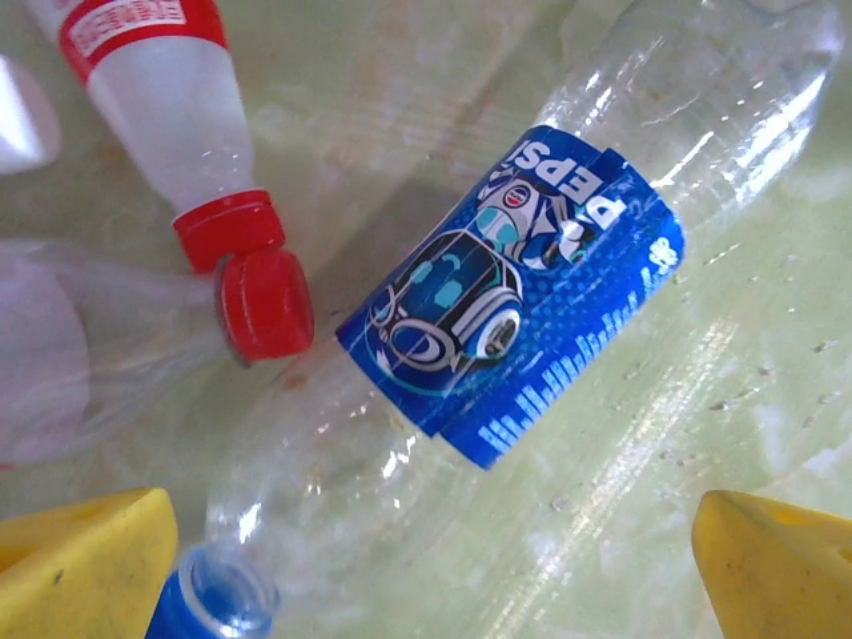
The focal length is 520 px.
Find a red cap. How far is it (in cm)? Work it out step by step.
Position in the image: (234, 225)
Opposite edges: (182, 247), (276, 212)
Size in pixels = √((276 - 182)² + (247 - 212)²) = 100 px
True size ≈ 3.0 cm
Depth = focal length · true size / size in pixels = 520 · 3.0 / 100 = 15.6 cm
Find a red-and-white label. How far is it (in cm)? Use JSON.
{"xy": [99, 27], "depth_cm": 13.7}
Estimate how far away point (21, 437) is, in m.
0.135
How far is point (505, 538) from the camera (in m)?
0.176
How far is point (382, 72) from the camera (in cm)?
18.2
